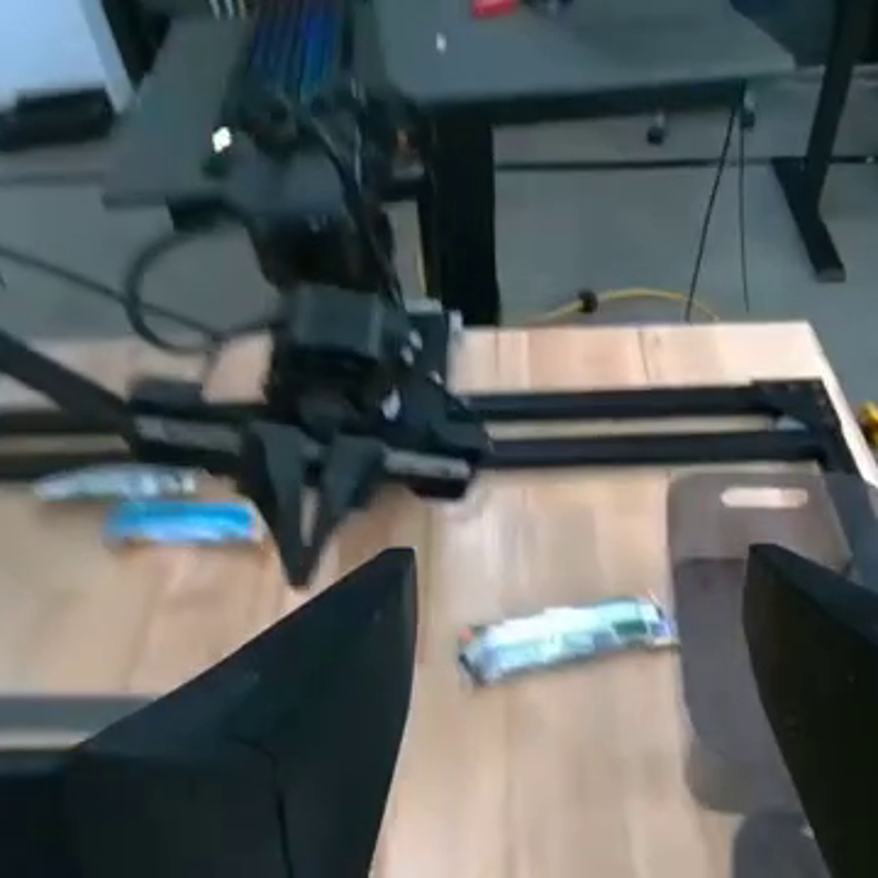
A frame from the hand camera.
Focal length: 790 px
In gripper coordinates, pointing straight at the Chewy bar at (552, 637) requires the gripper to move down.
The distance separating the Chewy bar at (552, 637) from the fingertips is 424 mm.
